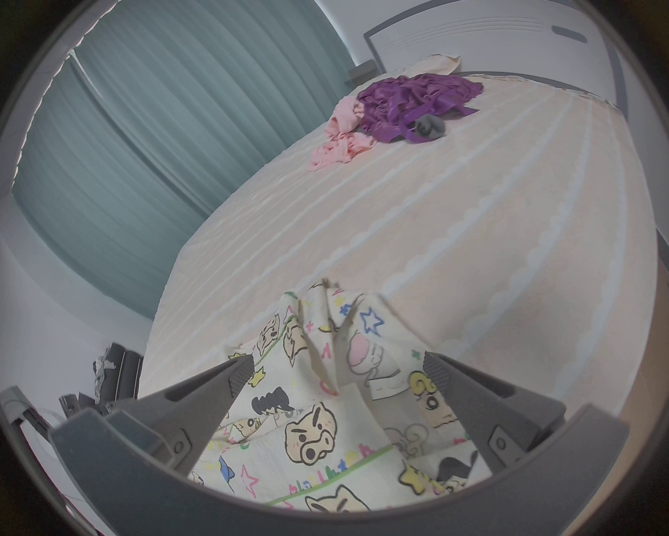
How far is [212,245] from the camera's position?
0.567 metres

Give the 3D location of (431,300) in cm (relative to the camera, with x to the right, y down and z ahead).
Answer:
(8.1, 2.7, 13.9)

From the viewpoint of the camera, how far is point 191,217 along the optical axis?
1251 millimetres

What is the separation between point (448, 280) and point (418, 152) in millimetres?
254

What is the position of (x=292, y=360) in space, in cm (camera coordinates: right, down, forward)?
(-3.2, 7.0, 12.8)

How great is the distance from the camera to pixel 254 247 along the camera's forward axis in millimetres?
361

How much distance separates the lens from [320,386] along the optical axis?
0.346 feet

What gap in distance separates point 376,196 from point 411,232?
95 mm

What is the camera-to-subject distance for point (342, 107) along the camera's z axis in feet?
1.217

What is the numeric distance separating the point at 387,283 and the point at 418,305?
0.038 meters

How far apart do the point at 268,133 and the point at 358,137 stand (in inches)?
46.17

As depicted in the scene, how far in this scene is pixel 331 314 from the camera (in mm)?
151

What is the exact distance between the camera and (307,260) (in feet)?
0.816

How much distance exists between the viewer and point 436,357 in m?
0.084

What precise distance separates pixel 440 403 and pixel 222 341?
292 millimetres

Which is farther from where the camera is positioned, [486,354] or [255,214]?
[255,214]

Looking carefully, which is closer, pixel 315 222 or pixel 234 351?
pixel 234 351

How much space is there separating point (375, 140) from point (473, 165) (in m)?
0.260

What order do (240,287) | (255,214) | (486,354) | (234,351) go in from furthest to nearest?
(255,214) → (240,287) → (234,351) → (486,354)

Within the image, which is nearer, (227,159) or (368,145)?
(368,145)

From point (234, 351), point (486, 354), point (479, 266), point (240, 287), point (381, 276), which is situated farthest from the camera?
point (240, 287)

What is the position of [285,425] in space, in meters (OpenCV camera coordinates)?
(-0.041, 0.133, 0.121)

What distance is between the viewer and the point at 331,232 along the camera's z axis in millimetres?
255
